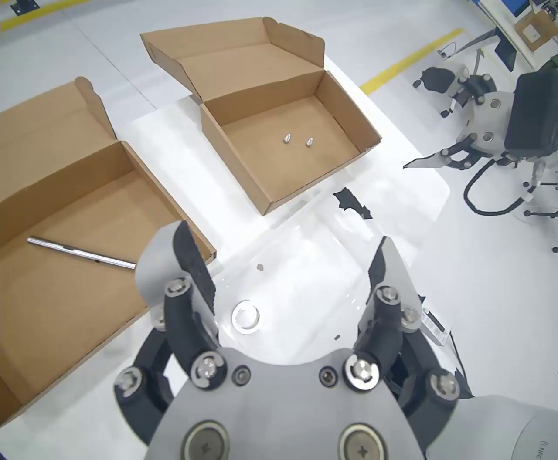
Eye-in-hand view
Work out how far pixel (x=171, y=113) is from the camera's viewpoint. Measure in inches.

16.0

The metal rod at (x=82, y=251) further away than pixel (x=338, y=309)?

No

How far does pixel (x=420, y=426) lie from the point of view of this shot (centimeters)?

5.6

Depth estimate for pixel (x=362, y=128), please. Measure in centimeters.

48.2

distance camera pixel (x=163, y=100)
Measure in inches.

41.2

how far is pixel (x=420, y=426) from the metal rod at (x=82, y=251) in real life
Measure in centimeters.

40.1

